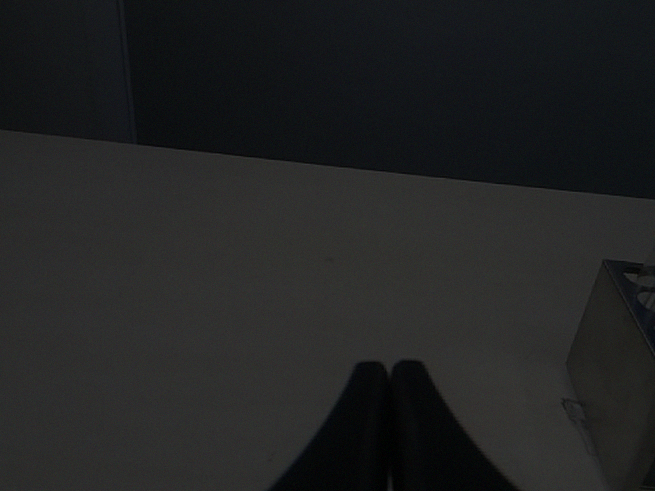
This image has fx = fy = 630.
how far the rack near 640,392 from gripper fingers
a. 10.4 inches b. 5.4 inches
a
